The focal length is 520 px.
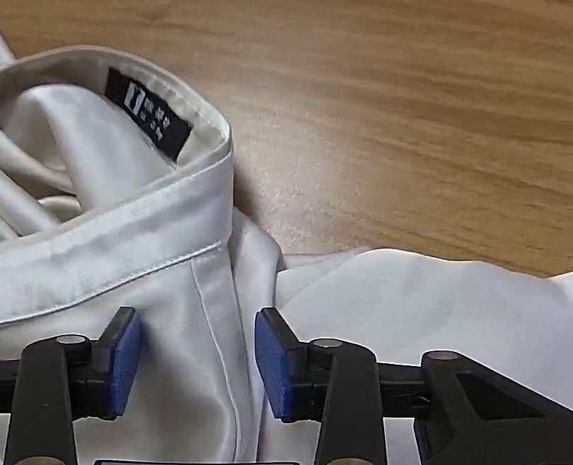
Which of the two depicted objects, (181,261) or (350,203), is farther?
(350,203)

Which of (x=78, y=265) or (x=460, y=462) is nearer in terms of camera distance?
(x=460, y=462)

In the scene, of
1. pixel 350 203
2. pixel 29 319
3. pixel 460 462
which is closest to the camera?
pixel 460 462

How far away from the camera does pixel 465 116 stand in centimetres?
21.7

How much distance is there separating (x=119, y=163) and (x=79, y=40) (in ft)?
0.407

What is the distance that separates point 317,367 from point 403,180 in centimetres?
12.9

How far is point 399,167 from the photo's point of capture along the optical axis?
0.693 feet

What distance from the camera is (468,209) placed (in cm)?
20.3

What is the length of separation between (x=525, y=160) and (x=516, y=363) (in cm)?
9.0

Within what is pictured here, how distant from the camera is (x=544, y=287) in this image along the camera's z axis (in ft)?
0.563

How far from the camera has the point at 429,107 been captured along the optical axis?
219 mm

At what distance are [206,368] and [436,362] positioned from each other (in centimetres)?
7.3

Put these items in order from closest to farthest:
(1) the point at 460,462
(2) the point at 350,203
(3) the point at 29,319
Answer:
(1) the point at 460,462, (3) the point at 29,319, (2) the point at 350,203

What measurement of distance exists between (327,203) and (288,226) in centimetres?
1.8

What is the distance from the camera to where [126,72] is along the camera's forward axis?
0.652 ft

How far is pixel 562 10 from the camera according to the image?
0.761 ft

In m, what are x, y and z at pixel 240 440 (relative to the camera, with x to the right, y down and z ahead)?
(-0.011, 0.058, 0.138)

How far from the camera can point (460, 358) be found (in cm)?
9.2

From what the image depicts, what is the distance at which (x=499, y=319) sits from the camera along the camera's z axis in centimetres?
16.5

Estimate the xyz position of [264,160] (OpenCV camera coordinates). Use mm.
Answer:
(-9, -30, 215)

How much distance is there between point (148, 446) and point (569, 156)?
0.657 feet

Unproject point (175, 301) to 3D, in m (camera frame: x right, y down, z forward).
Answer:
(-0.031, 0.020, 0.146)
